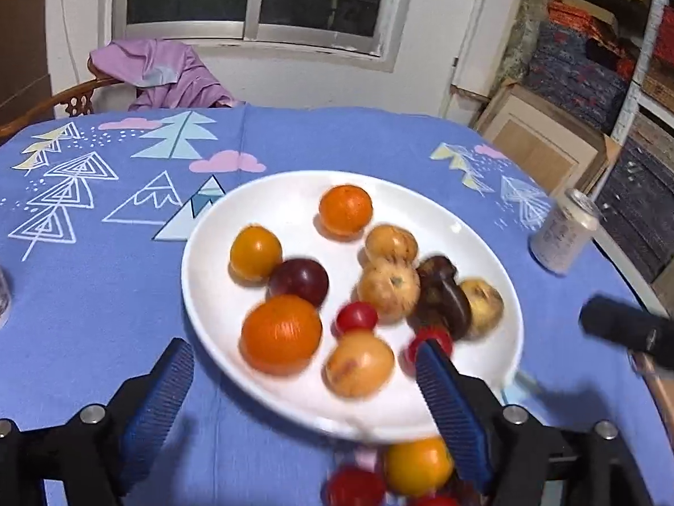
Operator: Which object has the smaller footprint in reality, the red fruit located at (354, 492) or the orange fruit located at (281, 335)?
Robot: the red fruit
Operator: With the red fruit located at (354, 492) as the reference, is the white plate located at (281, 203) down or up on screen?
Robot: up
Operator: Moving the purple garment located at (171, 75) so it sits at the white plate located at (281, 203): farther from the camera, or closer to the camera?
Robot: closer
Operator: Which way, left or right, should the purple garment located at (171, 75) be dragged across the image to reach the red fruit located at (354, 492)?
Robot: right
